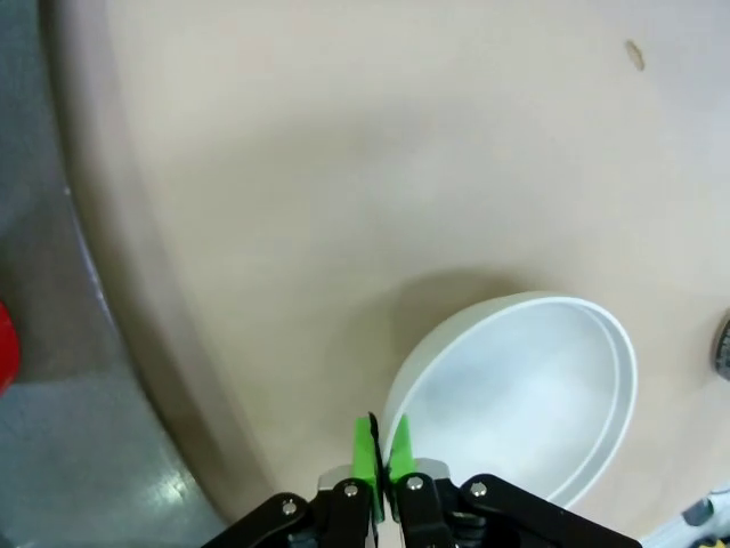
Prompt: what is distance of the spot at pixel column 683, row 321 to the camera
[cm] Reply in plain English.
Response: Measured from the camera, the spot at pixel column 683, row 321 is 21.7 cm away.

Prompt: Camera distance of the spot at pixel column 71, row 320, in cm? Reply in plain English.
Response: In this image, the depth of the spot at pixel column 71, row 320 is roughly 14.6 cm.

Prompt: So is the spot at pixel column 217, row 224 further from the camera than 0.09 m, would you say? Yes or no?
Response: yes

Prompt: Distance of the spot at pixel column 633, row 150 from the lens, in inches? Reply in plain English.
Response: Along the camera's viewing axis, the spot at pixel column 633, row 150 is 7.0 in out.

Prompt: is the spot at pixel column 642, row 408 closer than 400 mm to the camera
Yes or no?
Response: yes

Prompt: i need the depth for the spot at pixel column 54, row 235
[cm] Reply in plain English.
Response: The camera is separated from the spot at pixel column 54, row 235 by 13.5 cm.

